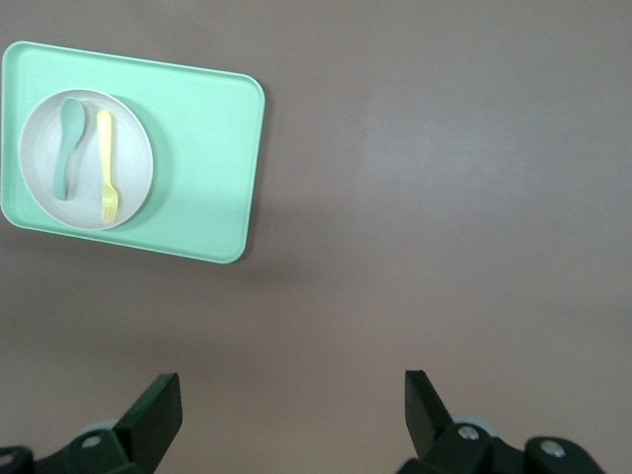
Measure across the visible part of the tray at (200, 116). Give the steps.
True size ≈ 26.7 cm
Endpoints: (110, 243), (138, 59)
Size in pixels = √((138 - 110)² + (243 - 59)²) = 186 px
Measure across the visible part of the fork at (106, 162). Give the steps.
True size ≈ 16.1 cm
Endpoints: (104, 109), (110, 223)
Size in pixels = √((110 - 104)² + (223 - 109)²) = 114 px
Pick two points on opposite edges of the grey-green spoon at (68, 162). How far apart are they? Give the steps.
True size ≈ 14.4 cm
Endpoints: (64, 200), (75, 99)
Size in pixels = √((75 - 64)² + (200 - 99)²) = 102 px
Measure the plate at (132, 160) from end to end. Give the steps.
True size ≈ 19.6 cm
Endpoints: (85, 89), (85, 228)
Size in pixels = 228 - 89 = 139 px
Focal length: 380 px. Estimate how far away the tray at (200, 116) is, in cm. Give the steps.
Depth = focal length × true size / size in pixels = 380 × 26.7 / 186 = 54.5 cm
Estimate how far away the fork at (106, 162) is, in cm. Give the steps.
Depth = focal length × true size / size in pixels = 380 × 16.1 / 114 = 53.7 cm
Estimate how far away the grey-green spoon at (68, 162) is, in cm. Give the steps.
Depth = focal length × true size / size in pixels = 380 × 14.4 / 102 = 53.6 cm
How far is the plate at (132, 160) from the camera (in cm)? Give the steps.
Depth = focal length × true size / size in pixels = 380 × 19.6 / 139 = 53.6 cm
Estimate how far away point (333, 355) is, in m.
0.573
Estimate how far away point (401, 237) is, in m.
0.539
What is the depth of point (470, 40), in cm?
49.5
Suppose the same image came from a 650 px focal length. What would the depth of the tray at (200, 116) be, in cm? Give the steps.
Depth = focal length × true size / size in pixels = 650 × 26.7 / 186 = 93.3 cm
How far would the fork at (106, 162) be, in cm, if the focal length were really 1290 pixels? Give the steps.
Depth = focal length × true size / size in pixels = 1290 × 16.1 / 114 = 182.2 cm
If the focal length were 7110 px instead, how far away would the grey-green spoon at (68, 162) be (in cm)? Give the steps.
Depth = focal length × true size / size in pixels = 7110 × 14.4 / 102 = 1003.8 cm
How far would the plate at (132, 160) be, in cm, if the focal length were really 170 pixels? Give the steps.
Depth = focal length × true size / size in pixels = 170 × 19.6 / 139 = 24.0 cm
